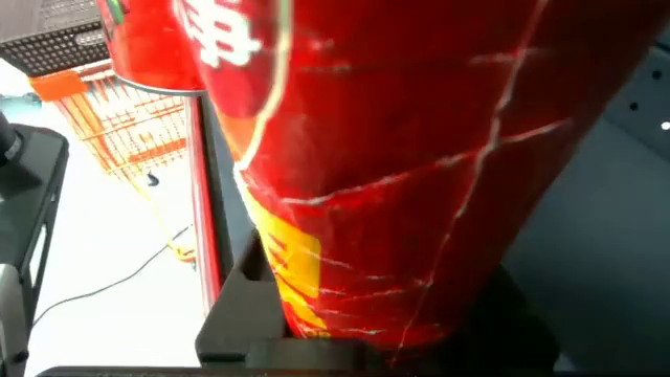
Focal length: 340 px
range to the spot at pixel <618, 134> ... 24 cm
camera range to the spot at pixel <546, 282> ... 18 cm
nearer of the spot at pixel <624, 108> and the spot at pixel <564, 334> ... the spot at pixel <564, 334>
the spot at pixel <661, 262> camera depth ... 18 cm
